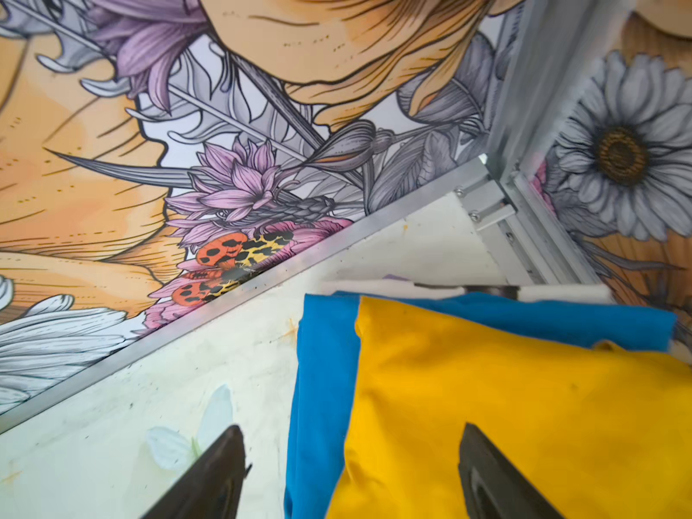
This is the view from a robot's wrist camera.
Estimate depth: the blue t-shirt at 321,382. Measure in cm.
22.5 centimetres.

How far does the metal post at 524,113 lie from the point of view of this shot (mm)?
234 millimetres.

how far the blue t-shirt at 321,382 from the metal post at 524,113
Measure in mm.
256 millimetres.

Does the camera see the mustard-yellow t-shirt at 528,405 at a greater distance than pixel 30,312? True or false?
False.

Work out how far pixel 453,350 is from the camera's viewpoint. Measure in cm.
17.6 centimetres.

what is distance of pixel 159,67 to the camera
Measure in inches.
5.5 inches.

